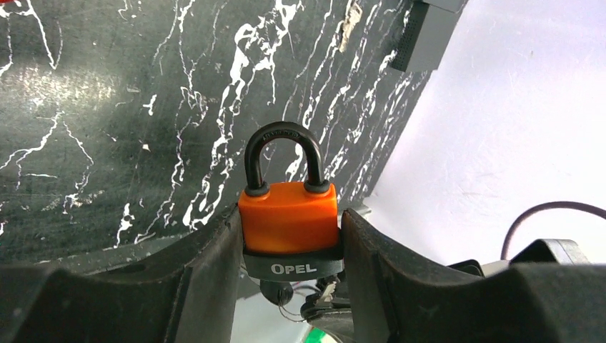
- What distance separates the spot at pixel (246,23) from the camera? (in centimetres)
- ~25.7 centimetres
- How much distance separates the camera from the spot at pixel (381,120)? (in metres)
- ~0.581 metres
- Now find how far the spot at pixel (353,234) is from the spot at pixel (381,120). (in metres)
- ~0.508 metres
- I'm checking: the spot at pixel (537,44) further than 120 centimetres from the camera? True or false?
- False
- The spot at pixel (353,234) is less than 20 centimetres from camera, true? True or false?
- True
